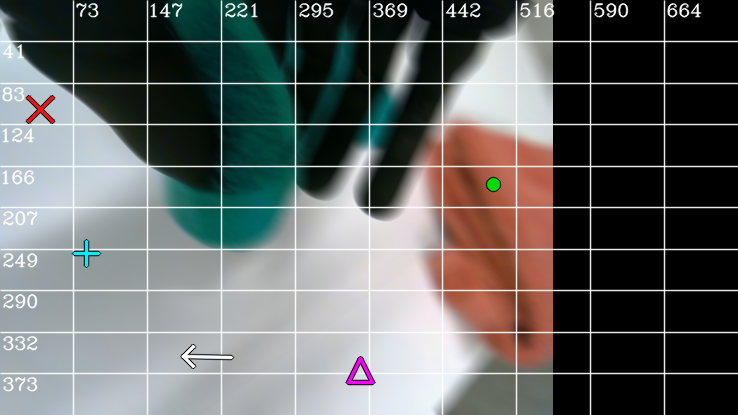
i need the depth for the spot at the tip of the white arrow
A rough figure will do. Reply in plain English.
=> Maybe 8 inches.
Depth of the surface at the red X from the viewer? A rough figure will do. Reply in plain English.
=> The depth is 8 inches.
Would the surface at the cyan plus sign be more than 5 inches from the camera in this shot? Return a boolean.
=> True
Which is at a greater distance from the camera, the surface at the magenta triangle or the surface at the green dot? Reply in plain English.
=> The surface at the green dot, by depth.
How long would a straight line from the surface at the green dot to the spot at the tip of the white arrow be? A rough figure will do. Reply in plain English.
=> I get 12 inches.
